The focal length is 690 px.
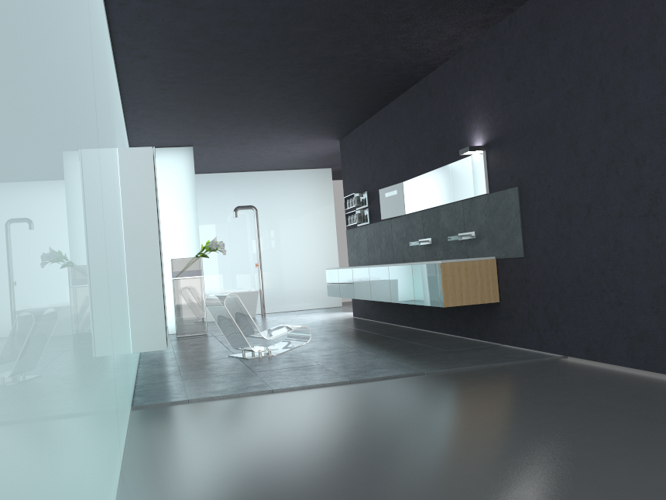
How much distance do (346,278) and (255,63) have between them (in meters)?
4.68

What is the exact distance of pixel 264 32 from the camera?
7.68 meters

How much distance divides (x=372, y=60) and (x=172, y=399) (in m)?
5.16

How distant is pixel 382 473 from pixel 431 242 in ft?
22.3

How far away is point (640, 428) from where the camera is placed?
431 cm

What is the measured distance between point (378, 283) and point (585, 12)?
5.16m

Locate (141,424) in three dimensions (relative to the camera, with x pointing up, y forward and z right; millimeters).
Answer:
(-1396, 5450, -1536)

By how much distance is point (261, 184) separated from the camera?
18.2 meters

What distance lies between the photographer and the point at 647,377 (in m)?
5.88

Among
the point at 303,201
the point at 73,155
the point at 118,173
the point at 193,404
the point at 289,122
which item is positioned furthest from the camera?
the point at 303,201

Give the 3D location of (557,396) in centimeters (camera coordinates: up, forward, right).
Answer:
(-114, 540, 175)

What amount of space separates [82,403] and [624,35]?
18.2 ft

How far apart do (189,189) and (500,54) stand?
25.2ft

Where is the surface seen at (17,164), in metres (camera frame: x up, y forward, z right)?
(0.18, 1.47, -0.68)

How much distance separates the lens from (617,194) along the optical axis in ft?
20.5

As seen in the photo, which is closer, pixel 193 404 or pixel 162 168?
pixel 193 404

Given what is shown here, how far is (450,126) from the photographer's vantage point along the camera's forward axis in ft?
31.1

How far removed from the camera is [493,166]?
838 centimetres

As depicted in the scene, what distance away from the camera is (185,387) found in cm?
697

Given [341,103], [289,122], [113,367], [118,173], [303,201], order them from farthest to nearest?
1. [303,201]
2. [289,122]
3. [341,103]
4. [118,173]
5. [113,367]

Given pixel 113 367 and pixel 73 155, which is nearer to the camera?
pixel 73 155

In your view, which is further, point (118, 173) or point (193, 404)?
point (118, 173)

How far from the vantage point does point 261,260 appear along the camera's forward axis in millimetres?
17325
